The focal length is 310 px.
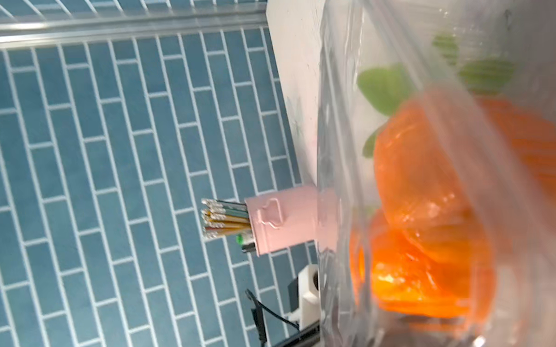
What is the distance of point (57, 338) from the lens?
60.4cm

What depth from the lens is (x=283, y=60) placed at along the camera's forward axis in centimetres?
56.0

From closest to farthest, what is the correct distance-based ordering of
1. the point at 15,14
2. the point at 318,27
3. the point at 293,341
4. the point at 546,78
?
the point at 546,78 → the point at 293,341 → the point at 318,27 → the point at 15,14

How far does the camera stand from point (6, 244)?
1.995ft

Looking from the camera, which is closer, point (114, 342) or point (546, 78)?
point (546, 78)

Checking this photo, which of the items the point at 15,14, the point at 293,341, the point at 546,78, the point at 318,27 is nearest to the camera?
the point at 546,78

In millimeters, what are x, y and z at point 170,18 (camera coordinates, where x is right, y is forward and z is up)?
(-197, 657, 272)

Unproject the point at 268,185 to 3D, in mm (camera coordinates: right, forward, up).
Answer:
(-14, 676, -27)

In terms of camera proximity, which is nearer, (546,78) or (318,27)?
(546,78)

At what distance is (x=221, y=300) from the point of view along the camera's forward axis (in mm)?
646

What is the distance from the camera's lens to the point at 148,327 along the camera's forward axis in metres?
0.624

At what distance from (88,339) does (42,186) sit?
0.271 m

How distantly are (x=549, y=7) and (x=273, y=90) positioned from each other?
1.971ft

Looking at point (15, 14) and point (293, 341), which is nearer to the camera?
point (293, 341)

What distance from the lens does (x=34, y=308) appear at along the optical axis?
60.4 centimetres

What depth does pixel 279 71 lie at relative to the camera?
597 millimetres

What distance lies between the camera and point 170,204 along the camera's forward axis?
0.649m

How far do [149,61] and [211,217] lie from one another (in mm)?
361

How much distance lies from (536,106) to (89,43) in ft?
2.370

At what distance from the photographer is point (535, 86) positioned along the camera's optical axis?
0.395ft

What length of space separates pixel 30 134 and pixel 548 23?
74.2 centimetres

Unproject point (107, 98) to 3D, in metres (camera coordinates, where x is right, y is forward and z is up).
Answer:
(-0.311, 0.650, 0.126)

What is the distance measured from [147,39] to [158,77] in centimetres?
6.8
